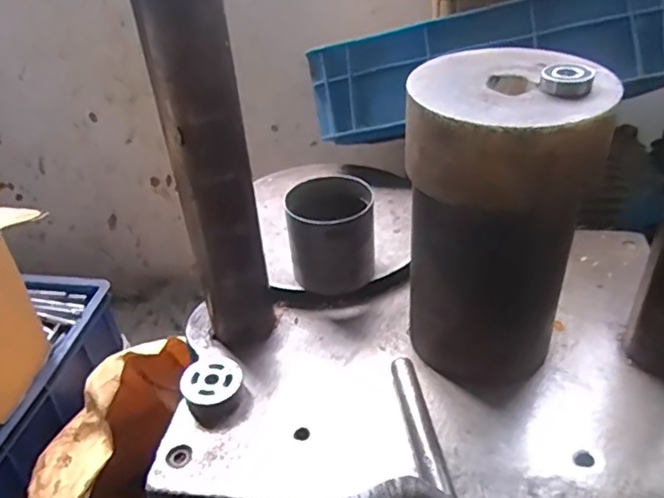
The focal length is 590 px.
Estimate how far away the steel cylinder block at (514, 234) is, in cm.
49.2
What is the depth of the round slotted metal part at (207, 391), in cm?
53.8
